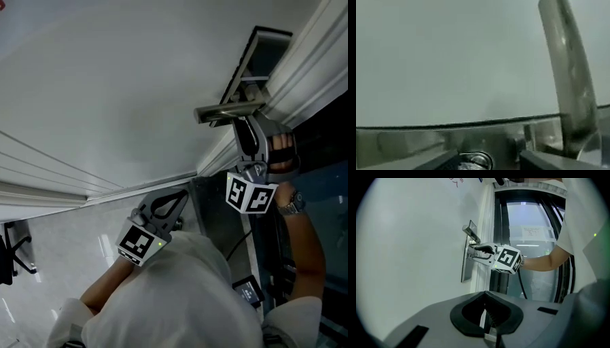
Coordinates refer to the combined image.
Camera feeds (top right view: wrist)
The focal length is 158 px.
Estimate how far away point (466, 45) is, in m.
0.173
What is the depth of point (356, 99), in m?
0.159
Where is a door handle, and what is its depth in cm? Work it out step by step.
Pixel: (566, 63)
Edge pixels: (553, 73), (588, 68)
Size in the image = √((588 - 553)² + (73 - 68)²) = 35 px
Physical size ≈ 2.2 cm
Depth = focal length · physical size / size in the image = 158 · 2.2 / 35 = 9.9 cm
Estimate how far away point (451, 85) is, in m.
0.161
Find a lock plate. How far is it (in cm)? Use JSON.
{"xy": [400, 144], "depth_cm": 13.8}
